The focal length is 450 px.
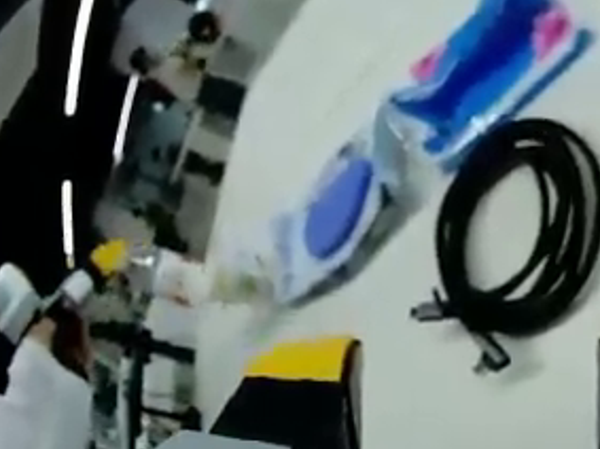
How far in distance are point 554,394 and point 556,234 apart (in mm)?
71

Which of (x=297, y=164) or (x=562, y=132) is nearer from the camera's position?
(x=562, y=132)

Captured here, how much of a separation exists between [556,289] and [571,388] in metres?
0.044

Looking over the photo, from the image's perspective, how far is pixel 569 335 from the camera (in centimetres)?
15.9

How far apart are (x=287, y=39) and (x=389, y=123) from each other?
82.0 cm

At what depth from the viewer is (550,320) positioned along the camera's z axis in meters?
0.166

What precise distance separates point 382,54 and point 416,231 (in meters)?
0.235

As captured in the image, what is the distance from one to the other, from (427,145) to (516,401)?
0.555 feet

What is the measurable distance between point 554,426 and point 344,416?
124 millimetres

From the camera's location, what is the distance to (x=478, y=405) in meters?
0.198

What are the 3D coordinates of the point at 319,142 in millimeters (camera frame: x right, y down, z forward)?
(22, -96, 530)

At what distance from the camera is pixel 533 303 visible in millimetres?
169

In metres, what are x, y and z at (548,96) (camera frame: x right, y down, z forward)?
(0.129, -0.067, 0.203)

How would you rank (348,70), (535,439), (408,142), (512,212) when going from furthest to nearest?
(348,70)
(408,142)
(512,212)
(535,439)

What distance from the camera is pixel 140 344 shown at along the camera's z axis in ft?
3.080

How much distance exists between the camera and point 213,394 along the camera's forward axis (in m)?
0.701

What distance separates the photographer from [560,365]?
16.0 centimetres

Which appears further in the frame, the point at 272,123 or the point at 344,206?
the point at 272,123

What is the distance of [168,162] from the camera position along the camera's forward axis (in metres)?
5.042

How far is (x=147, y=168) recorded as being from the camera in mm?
5086

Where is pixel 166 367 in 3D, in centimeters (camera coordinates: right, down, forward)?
(-67.5, 67.7, 201.2)

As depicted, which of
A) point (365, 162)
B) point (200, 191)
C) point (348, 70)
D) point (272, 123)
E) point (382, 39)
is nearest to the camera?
point (365, 162)
